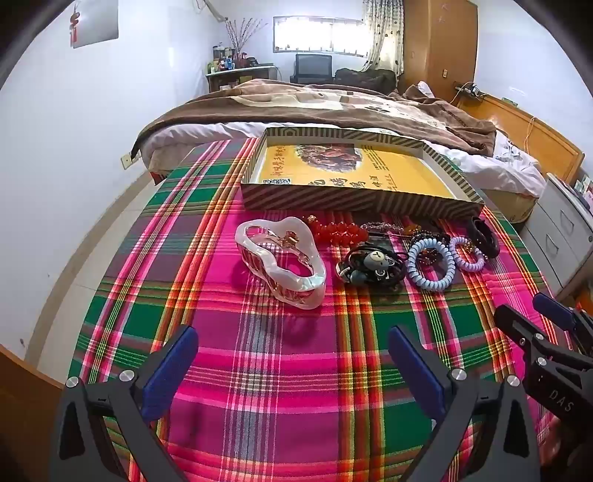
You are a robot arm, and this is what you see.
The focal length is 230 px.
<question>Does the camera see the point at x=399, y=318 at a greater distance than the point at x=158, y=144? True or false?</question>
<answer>False.</answer>
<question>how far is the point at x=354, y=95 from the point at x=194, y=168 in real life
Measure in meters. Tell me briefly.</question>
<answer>1.671 meters</answer>
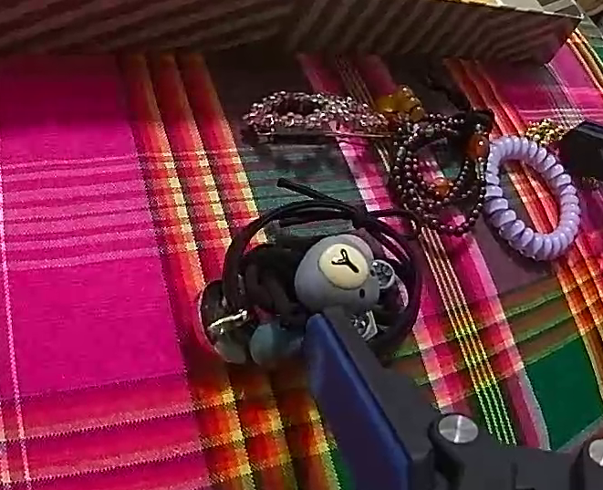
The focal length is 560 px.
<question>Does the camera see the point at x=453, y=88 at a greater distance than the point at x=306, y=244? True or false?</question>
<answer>True.</answer>
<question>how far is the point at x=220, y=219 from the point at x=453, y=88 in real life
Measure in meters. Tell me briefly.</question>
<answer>0.129 meters</answer>
